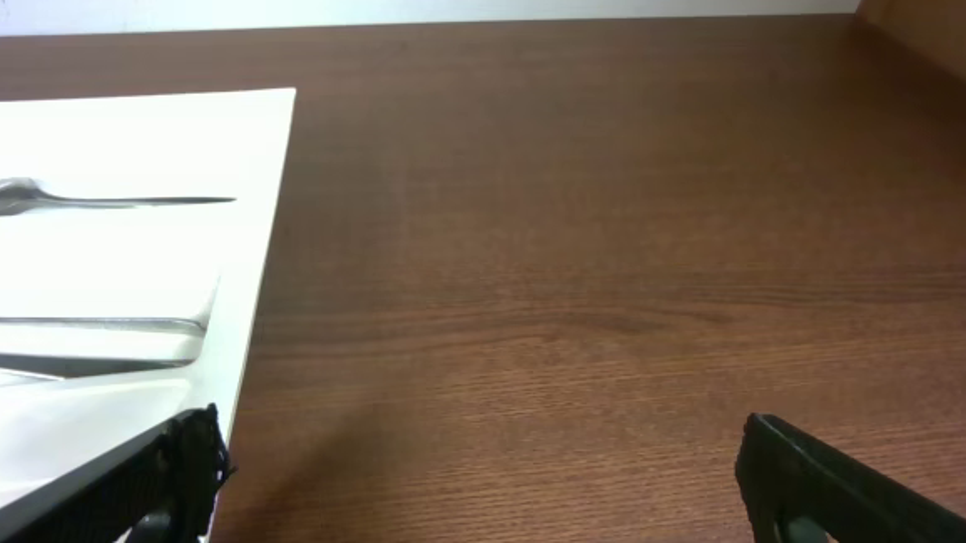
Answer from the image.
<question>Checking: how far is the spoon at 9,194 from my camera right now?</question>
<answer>347 mm</answer>
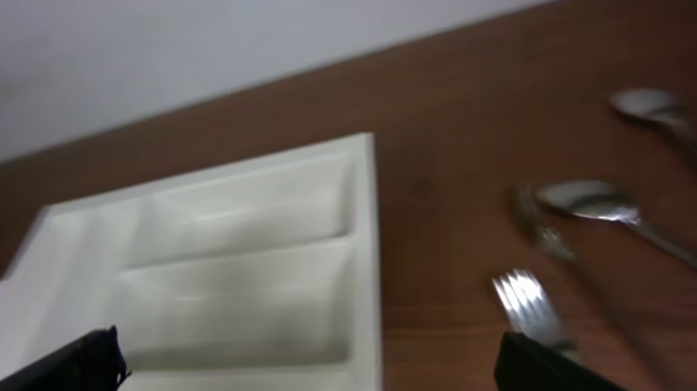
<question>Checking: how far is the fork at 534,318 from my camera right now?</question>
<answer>278 mm</answer>
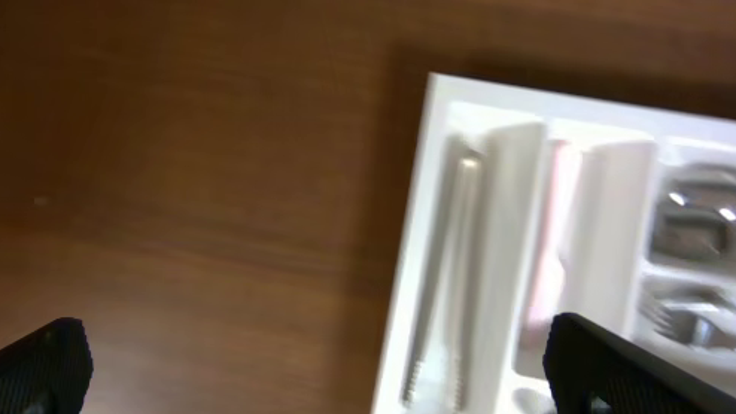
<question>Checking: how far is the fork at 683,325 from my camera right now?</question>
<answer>396 mm</answer>
